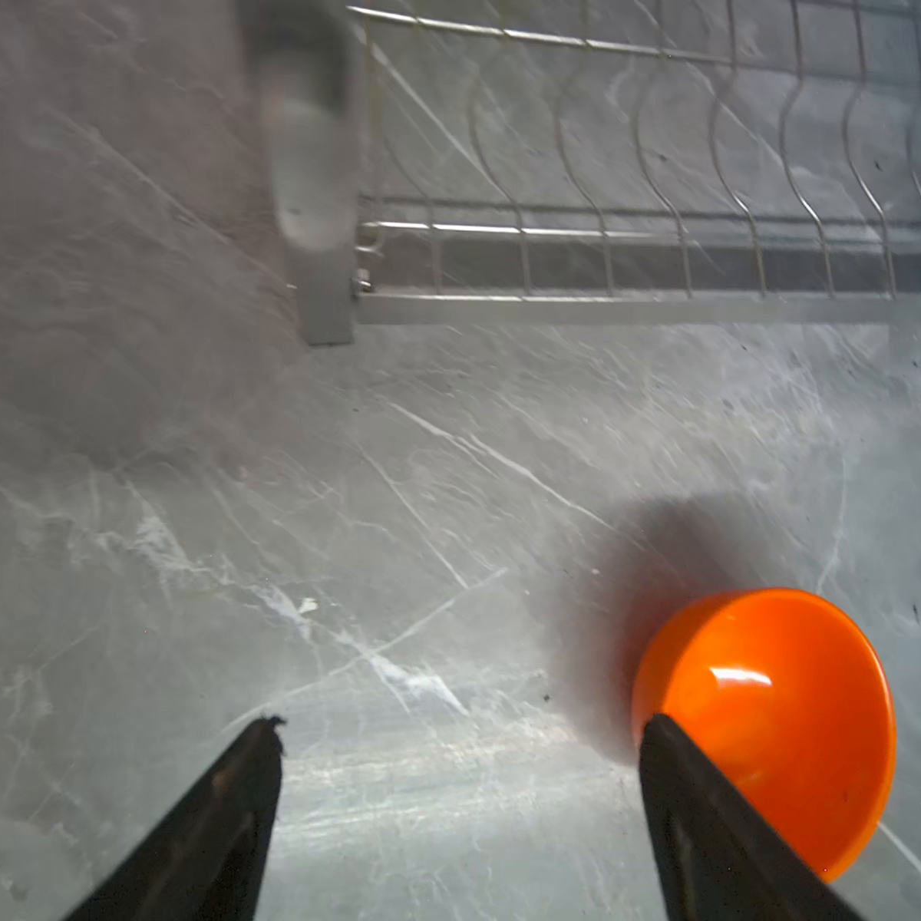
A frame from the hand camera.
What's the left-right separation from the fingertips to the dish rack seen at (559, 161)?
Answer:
4.9 centimetres right or so.
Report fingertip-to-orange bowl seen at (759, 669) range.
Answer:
About 21.8 centimetres straight-line.
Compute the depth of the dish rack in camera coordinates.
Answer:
Depth: 26.7 centimetres.
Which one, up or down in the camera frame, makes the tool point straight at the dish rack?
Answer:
In the picture, up.
